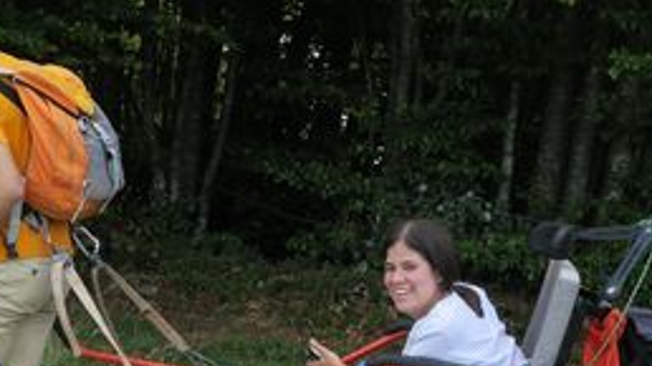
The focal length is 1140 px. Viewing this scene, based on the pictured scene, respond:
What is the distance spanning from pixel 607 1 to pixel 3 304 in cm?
573

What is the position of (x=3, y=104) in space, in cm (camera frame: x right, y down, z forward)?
(-95, -23, 355)

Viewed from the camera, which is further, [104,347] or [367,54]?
[367,54]

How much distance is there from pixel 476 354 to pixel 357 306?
212 inches

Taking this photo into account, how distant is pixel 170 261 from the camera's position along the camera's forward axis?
31.3 ft

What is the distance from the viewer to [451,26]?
9.47 meters

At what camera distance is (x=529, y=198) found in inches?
351

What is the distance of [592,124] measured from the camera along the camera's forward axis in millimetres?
8647

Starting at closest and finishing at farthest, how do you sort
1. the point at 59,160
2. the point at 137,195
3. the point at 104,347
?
1. the point at 59,160
2. the point at 104,347
3. the point at 137,195

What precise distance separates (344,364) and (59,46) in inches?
229

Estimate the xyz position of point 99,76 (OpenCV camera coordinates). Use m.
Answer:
(-1.91, -0.89, 10.15)

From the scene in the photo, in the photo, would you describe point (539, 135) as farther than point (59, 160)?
Yes

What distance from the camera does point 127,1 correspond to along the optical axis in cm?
921

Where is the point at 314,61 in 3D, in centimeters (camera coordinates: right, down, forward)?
(-9, -109, 1060)

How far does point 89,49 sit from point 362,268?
2.68 meters

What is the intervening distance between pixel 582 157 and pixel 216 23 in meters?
3.50

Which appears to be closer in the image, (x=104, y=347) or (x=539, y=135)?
(x=104, y=347)

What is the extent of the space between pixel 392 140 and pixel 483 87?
0.88 metres

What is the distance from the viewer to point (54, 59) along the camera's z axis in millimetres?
8911

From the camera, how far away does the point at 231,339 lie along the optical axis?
7891mm

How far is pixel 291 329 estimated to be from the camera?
328 inches

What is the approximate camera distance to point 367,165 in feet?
31.6

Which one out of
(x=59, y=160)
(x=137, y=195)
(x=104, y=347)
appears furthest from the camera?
(x=137, y=195)
